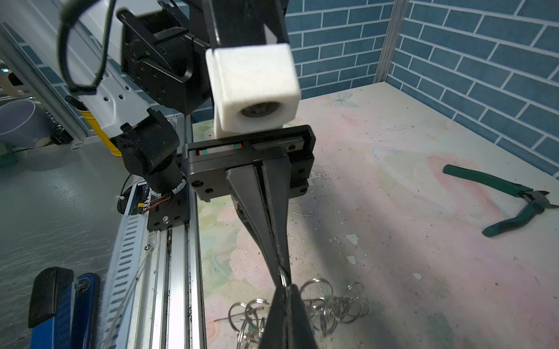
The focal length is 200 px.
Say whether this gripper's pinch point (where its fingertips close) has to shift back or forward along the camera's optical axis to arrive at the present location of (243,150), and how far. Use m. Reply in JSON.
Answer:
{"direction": "forward", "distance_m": 0.047}

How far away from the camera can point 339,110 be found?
61.6 centimetres

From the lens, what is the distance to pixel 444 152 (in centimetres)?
47.4

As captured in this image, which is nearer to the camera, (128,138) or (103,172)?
(128,138)

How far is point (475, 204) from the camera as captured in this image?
1.222ft

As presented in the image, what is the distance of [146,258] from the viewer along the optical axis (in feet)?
1.067

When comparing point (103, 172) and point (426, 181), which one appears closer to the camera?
point (426, 181)

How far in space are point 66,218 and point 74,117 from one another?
12.70 inches

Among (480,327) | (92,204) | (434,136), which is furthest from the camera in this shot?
(434,136)

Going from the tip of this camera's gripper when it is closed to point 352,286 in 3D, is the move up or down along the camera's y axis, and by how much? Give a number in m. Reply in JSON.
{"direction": "down", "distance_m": 0.091}

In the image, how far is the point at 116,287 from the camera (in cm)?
29.8

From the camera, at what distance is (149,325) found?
0.266 metres

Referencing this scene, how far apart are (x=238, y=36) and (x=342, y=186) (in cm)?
37.4

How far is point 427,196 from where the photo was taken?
389mm

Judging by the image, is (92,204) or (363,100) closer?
(92,204)

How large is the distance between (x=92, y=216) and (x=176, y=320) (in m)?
0.281

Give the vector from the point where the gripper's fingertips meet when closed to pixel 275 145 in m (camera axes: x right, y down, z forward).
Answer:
(-0.005, -0.076, 0.052)

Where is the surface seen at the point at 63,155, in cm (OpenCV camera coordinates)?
(-57.9, -6.9, 51.6)

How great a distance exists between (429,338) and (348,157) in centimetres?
33.1

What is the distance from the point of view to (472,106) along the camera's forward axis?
0.540 metres

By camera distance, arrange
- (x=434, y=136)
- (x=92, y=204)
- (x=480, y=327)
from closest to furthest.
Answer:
(x=480, y=327), (x=92, y=204), (x=434, y=136)

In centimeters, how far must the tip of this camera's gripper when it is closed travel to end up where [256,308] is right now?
21.6

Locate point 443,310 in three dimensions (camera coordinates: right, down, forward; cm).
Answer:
(21.3, 16.1, 26.4)

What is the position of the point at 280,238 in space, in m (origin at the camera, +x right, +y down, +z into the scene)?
(-0.003, 0.034, 0.130)

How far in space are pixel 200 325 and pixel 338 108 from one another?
0.612 m

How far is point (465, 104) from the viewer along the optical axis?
1.817 feet

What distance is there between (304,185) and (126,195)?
42.4 cm
